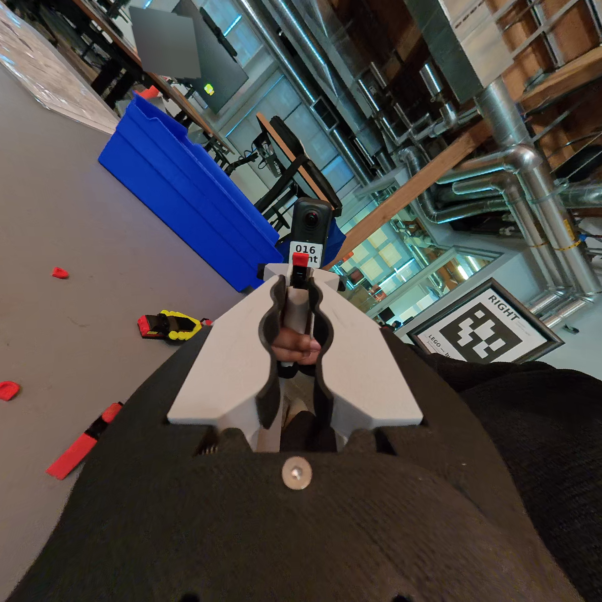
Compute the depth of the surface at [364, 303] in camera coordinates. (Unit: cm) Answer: about 465.7 cm
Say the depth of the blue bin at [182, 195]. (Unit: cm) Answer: about 36.6 cm
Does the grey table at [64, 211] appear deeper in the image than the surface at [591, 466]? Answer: yes
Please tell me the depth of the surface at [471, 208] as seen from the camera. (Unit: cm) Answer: about 318.1 cm
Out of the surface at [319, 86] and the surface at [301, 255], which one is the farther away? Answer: the surface at [319, 86]
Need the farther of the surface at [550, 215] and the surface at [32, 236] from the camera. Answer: the surface at [550, 215]
